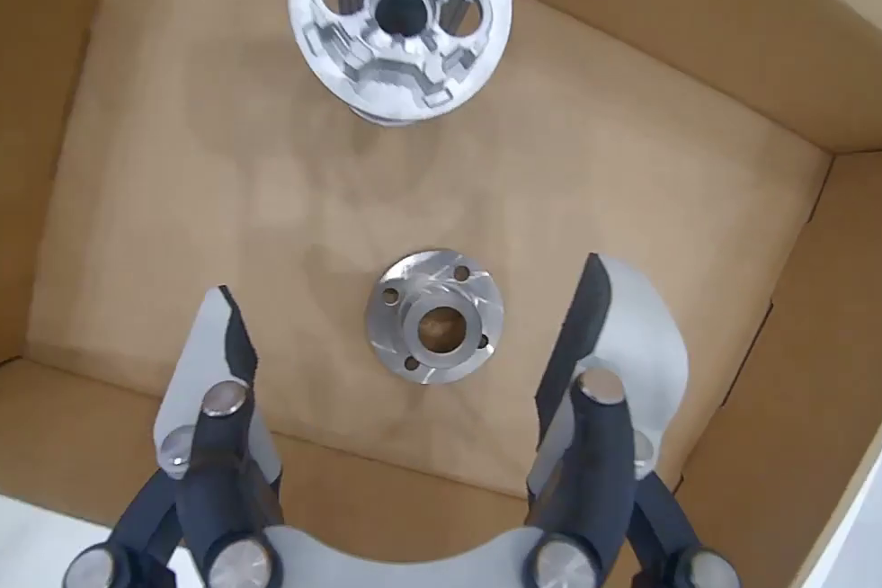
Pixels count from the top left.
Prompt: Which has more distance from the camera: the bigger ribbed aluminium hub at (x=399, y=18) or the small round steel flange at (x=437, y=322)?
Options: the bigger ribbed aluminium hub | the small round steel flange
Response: the small round steel flange

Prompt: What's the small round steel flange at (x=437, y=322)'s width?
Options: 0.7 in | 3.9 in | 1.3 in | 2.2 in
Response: 2.2 in

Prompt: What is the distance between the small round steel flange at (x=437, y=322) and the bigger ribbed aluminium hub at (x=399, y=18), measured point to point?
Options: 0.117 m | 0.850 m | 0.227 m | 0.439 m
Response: 0.117 m

